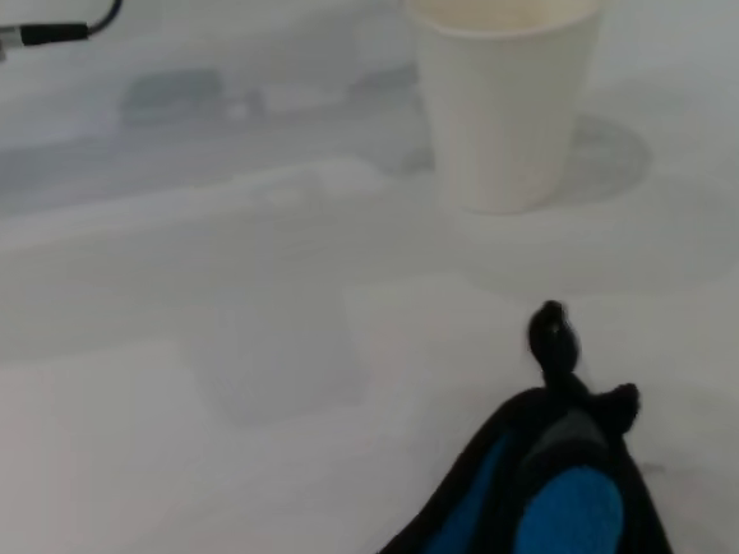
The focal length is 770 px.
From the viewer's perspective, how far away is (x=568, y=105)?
28.8 centimetres

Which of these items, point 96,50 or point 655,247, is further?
point 96,50

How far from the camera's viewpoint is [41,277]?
32.4 cm

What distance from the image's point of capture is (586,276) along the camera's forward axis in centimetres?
29.6

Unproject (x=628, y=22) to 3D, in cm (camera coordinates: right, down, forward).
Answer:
(14.6, -14.4, 44.0)

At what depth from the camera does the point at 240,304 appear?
302 millimetres

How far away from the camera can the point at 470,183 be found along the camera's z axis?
1.052ft

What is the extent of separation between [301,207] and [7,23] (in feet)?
0.990

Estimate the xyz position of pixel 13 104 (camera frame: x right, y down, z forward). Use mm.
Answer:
(-199, -97, 436)

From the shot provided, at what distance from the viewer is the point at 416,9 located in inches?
11.22

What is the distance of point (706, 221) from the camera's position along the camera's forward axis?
31.3cm

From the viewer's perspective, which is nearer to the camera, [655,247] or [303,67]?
[655,247]

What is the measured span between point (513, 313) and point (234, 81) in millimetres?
231

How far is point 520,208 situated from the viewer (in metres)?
0.325

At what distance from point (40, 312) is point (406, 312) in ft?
0.478

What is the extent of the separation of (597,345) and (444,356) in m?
0.053

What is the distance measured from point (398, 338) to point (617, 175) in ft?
0.433

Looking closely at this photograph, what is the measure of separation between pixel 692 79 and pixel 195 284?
10.43 inches

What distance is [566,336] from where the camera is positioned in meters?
0.271

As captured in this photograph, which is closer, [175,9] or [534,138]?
[534,138]

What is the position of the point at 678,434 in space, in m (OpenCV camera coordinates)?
(0.096, 0.049, 0.243)
